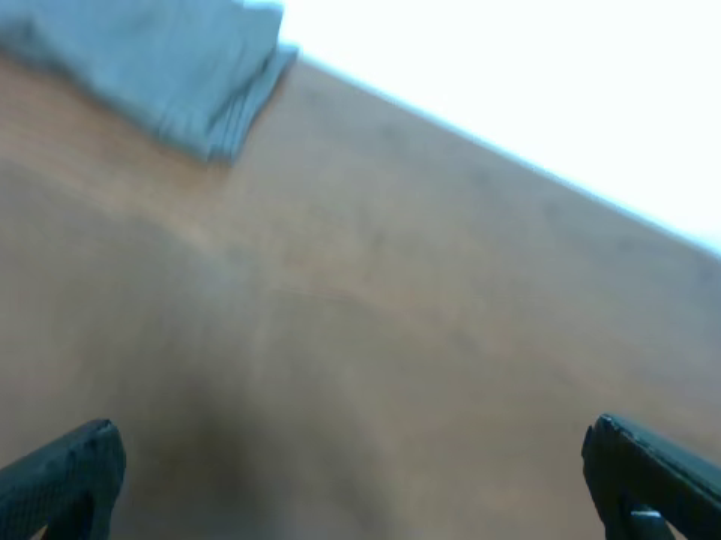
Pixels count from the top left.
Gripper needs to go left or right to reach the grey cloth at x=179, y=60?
Left, no doubt.
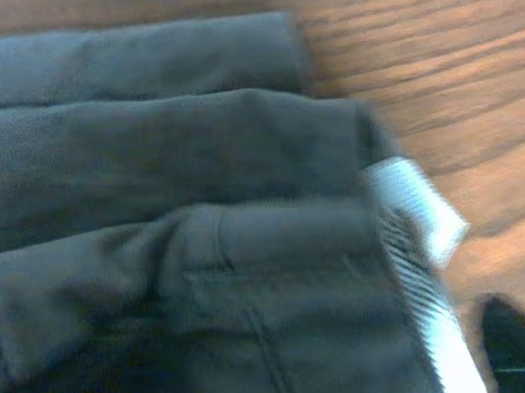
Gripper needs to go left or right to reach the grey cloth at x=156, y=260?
Left, no doubt.
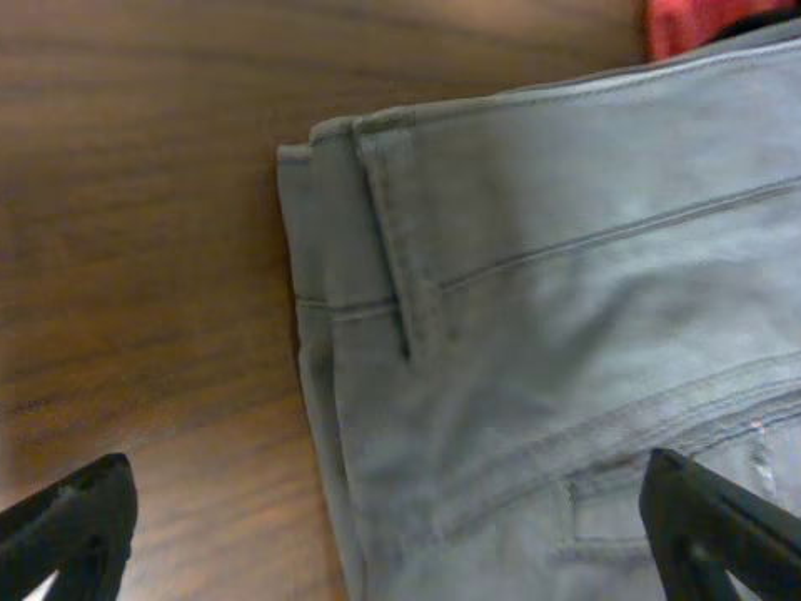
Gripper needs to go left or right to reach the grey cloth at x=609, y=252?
Right, no doubt.
